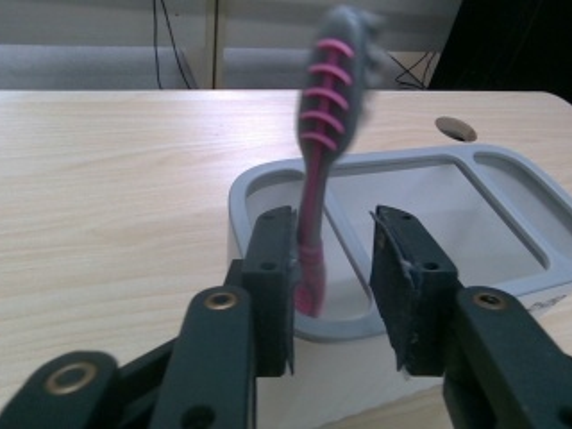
### How much greater is the camera distance to the spot at (167, 277) than to the spot at (270, 301)?
Depth difference is 166mm.

### Roughly how far is the grey tray at (562, 222) from the spot at (458, 22) in the actual scene?
Estimated: 1597mm.

### What depth does the camera see the grey tray at (562, 222) at?
That's 169mm.

### Compute the depth of the spot at (290, 54) in camera coordinates.
1599mm.

### Is the spot at (72, 229) further away from the camera than the spot at (458, 22)? Answer yes or no.
No

### Determine whether the spot at (54, 261) is located at a distance greater than 500mm from the camera. Answer yes or no.
No

